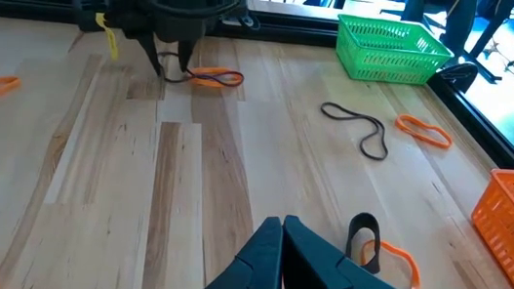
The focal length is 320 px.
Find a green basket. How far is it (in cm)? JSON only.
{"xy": [390, 52], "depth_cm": 44.1}
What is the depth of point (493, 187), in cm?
28.7
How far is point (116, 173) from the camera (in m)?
0.293
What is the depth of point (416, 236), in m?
0.296
